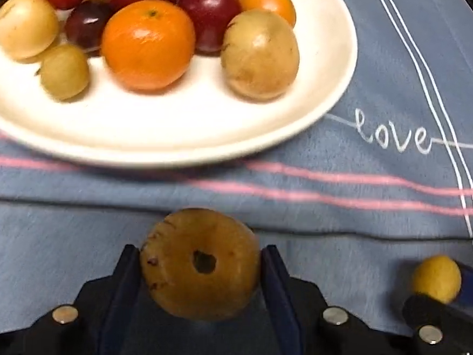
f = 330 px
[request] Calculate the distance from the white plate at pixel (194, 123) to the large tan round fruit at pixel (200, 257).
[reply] 7.3 cm
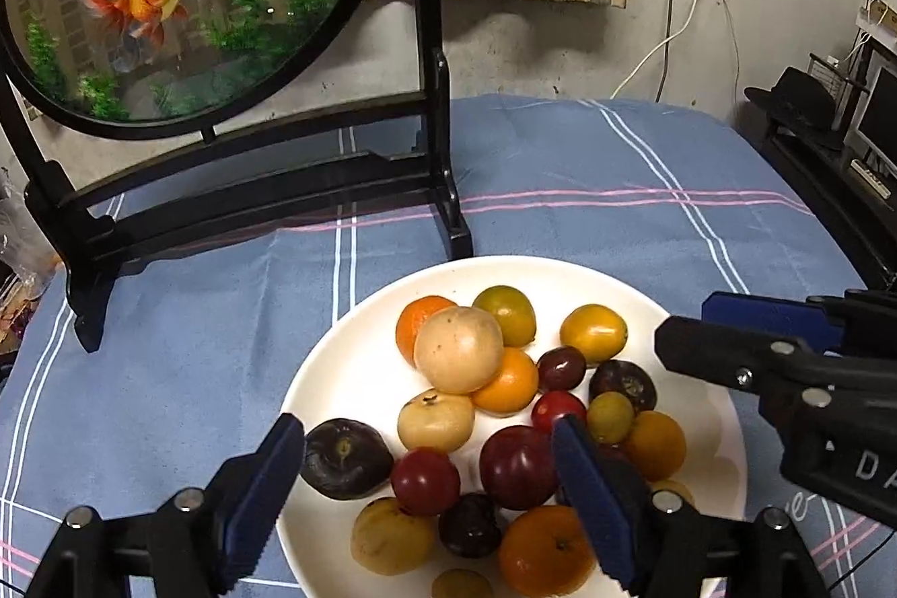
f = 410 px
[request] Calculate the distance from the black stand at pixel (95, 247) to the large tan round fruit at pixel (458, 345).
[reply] 34.8 cm
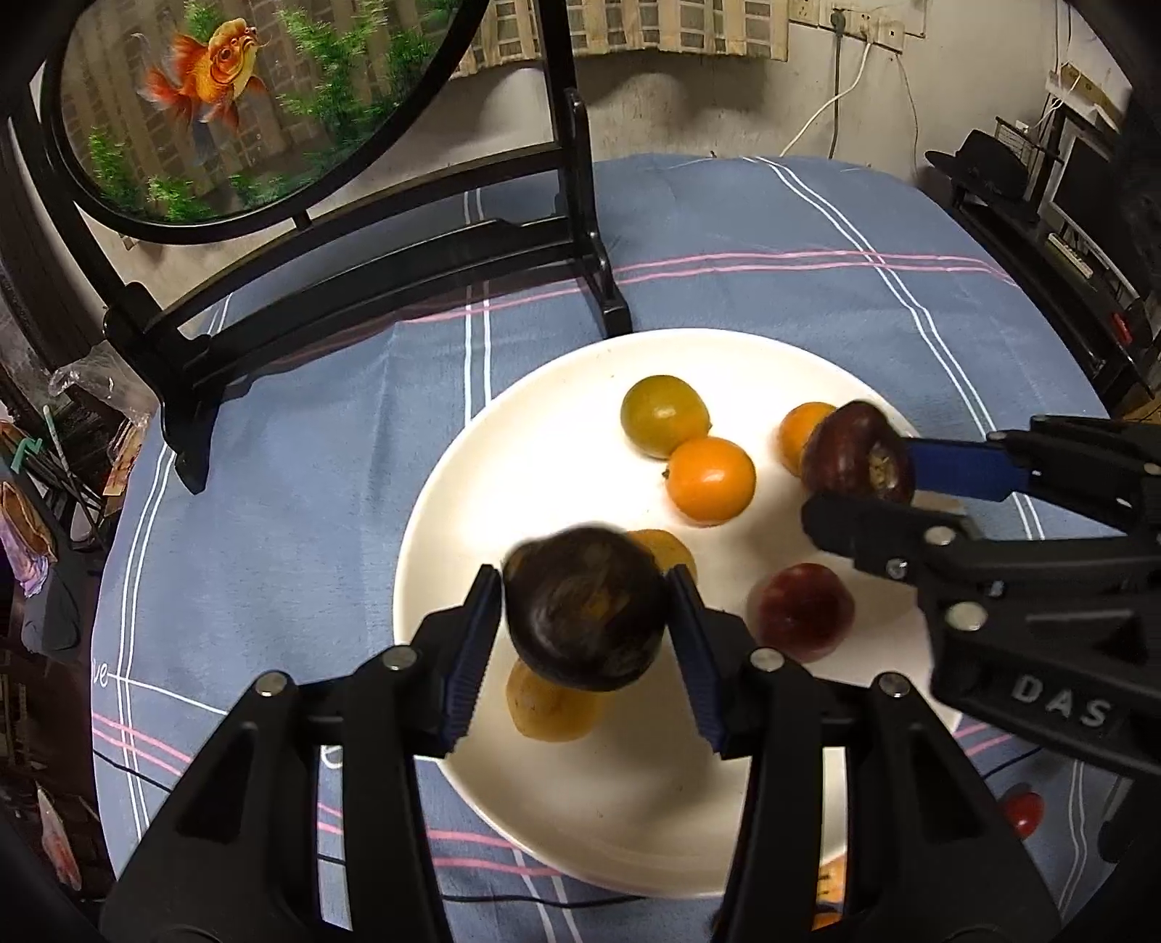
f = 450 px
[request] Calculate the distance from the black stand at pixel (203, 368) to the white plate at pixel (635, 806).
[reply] 40.4 cm
